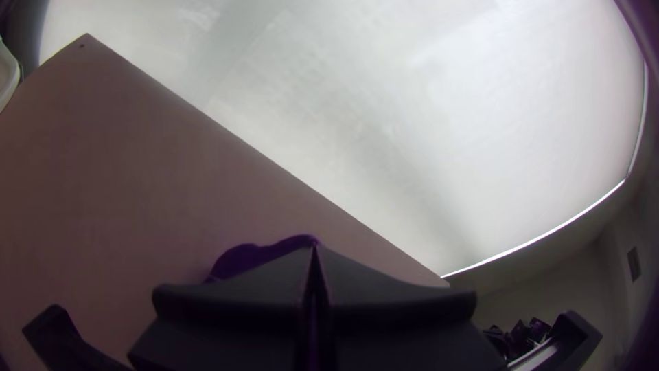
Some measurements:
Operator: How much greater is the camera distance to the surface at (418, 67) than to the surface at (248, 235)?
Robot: about 5.9 centimeters
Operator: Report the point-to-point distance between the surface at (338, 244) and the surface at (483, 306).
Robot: about 197.8 centimeters
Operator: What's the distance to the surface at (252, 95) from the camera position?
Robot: about 38.2 centimeters
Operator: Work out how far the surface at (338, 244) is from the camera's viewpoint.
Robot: about 37.3 centimeters
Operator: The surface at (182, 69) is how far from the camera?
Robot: about 33.5 centimeters
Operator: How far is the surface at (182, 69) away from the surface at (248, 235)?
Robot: about 31.6 centimeters
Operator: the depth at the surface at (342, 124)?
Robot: about 42.3 centimeters
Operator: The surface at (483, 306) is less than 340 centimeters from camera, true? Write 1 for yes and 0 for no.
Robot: 1
